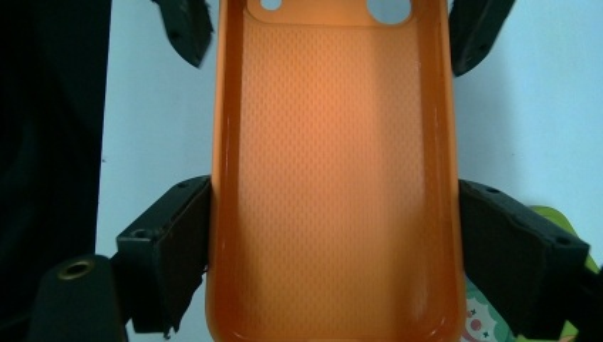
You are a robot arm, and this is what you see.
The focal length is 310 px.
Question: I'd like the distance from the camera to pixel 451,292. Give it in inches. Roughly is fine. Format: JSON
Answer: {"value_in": 3}

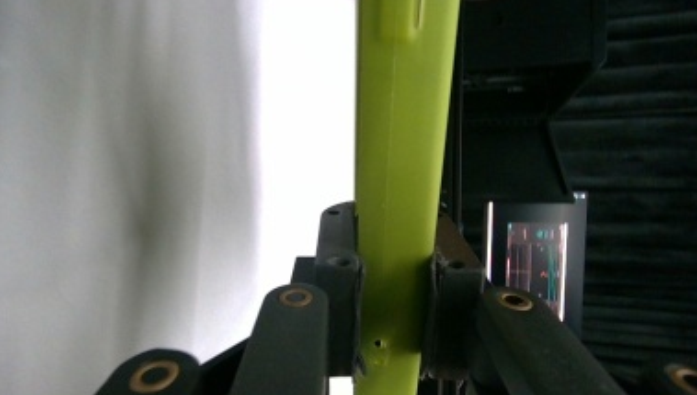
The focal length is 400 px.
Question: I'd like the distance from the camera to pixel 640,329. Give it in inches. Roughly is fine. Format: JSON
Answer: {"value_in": 110}

